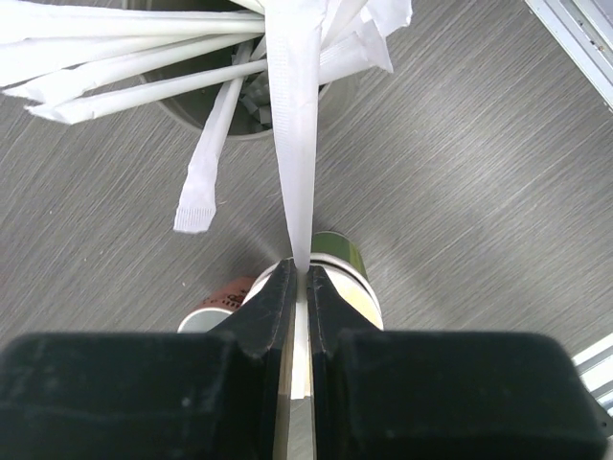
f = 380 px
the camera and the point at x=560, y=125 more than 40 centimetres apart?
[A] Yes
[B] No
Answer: [B]
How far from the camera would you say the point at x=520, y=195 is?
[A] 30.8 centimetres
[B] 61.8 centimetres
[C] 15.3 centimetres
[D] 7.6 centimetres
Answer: [A]
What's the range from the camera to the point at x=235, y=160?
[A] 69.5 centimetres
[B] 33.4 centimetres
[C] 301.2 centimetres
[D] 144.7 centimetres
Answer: [B]
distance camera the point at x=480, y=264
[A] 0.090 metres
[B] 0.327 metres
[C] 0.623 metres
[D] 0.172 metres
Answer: [B]
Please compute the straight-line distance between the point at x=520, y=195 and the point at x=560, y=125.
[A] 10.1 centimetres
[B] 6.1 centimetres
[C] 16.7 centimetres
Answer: [B]
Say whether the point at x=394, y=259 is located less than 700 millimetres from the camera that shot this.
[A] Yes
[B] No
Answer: [A]
